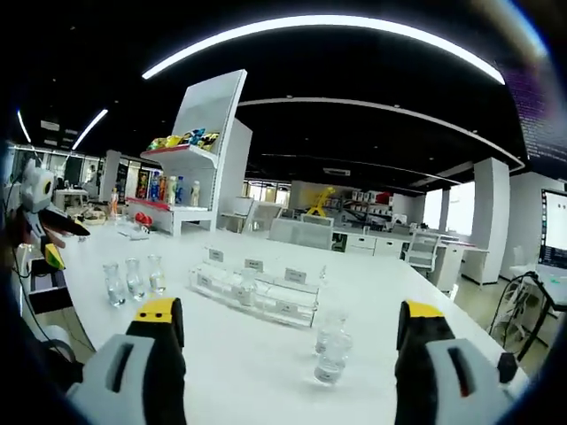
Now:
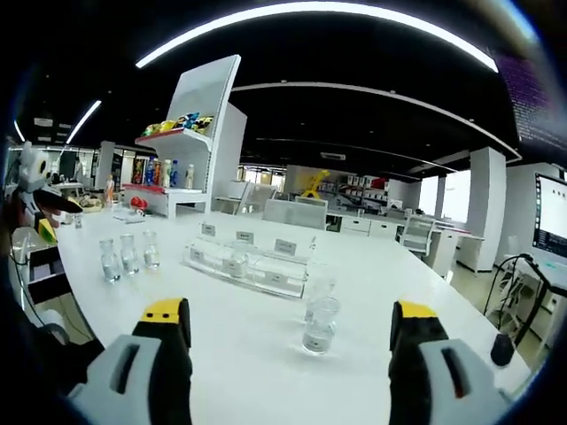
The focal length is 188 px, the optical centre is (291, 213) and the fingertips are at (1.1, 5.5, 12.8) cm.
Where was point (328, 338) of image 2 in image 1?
[339, 370]
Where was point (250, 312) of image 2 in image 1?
[260, 342]
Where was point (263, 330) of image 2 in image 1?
[274, 361]
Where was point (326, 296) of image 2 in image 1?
[338, 329]
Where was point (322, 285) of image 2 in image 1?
[334, 318]
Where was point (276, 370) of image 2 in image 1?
[289, 401]
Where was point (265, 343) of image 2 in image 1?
[277, 374]
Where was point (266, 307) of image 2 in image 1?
[276, 337]
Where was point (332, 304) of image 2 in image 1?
[345, 339]
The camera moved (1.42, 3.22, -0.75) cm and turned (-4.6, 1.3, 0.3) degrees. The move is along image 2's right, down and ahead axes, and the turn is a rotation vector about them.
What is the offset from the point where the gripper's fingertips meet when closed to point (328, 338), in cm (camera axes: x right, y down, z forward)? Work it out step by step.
Same point in image 1: (339, 370)
Lens distortion: too large to triangulate
Estimated depth ≈ 21.4 cm
Right of the camera ≈ 5.1 cm
Down from the camera ≈ 17.4 cm
From the fingertips = (right, down, depth) − fingertips = (5.1, 17.4, 21.4) − (1.1, 5.5, 12.8) = (4.0, 11.9, 8.6) cm
Is that point where the fingertips would close? no
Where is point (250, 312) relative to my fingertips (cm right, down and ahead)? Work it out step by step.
Same point in image 1: (260, 342)
Lens distortion: too large to triangulate
Estimated depth ≈ 31.1 cm
Right of the camera ≈ -7.7 cm
Down from the camera ≈ 18.6 cm
From the fingertips = (right, down, depth) − fingertips = (-7.7, 18.6, 31.1) − (1.1, 5.5, 12.8) = (-8.8, 13.1, 18.3) cm
Is that point where the fingertips would close? no
